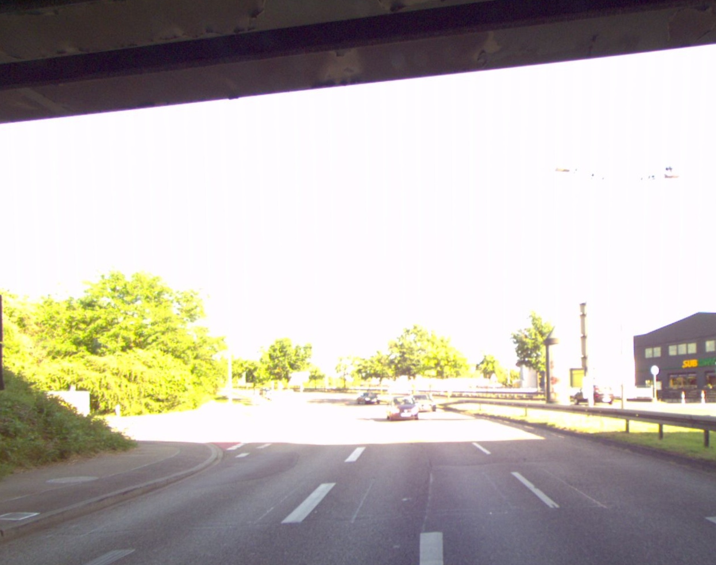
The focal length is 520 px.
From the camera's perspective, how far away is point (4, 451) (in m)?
11.1

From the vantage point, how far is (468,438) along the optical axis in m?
17.2

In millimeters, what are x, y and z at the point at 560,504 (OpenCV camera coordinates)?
(2850, 3065, 6546)

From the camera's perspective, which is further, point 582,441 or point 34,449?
point 582,441

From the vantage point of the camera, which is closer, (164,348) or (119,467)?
(119,467)

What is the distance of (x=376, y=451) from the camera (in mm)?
14864

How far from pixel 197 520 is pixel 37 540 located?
71.2 inches

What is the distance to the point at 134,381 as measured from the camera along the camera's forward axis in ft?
154

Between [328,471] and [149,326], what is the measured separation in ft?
163

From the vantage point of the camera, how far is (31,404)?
1656 centimetres

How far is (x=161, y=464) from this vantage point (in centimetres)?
1327

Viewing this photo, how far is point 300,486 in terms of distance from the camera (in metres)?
9.77

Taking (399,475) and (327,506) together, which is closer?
(327,506)

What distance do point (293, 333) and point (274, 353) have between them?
11983 millimetres

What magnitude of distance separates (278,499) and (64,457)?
6.39 metres

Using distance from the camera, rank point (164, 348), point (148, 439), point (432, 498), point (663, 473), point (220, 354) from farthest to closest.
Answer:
point (220, 354) → point (164, 348) → point (148, 439) → point (663, 473) → point (432, 498)

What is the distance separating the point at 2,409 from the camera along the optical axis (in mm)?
12307

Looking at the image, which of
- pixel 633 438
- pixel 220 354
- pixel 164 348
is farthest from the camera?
pixel 220 354

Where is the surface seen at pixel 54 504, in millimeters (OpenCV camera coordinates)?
(-4499, 3420, 8430)

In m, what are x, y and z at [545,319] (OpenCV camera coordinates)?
(19.71, 3.58, 52.26)

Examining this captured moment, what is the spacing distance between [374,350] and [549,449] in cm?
6278

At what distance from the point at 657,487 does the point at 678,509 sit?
5.35 feet

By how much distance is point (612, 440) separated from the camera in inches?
487
